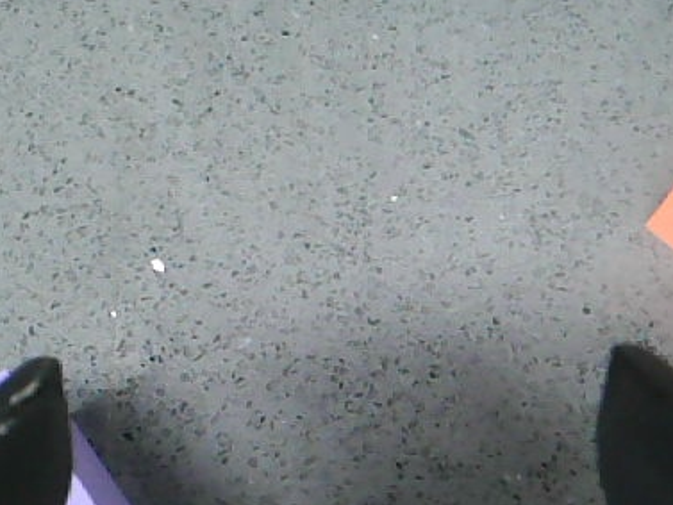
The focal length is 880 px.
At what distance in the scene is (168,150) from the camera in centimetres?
31.1

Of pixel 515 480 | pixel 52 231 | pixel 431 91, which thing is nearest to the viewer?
pixel 515 480

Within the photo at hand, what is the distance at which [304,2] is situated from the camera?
0.334 m

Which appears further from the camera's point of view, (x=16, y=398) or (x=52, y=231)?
(x=52, y=231)

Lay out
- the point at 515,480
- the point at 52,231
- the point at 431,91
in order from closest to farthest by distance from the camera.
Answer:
the point at 515,480 → the point at 52,231 → the point at 431,91

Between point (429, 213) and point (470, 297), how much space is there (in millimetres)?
32

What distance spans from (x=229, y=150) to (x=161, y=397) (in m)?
0.088

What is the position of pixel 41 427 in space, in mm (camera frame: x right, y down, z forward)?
(-32, 19, 99)

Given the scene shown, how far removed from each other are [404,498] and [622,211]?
122 mm

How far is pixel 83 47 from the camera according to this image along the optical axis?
326 mm

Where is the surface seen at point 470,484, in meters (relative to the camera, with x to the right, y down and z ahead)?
(0.040, 0.070, 0.274)

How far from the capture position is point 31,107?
316 millimetres

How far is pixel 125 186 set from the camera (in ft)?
1.005

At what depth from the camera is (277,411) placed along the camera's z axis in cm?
28.0

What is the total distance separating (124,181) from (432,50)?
12.4 centimetres

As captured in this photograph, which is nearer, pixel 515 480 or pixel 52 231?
pixel 515 480

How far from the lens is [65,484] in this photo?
10.7 centimetres

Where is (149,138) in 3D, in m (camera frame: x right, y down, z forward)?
(-0.067, -0.041, 0.313)

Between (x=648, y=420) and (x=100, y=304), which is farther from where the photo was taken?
(x=100, y=304)

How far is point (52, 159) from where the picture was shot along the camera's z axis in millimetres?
309

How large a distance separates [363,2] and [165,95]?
0.085 meters

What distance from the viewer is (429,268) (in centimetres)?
29.7

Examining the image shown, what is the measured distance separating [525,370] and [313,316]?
70 mm
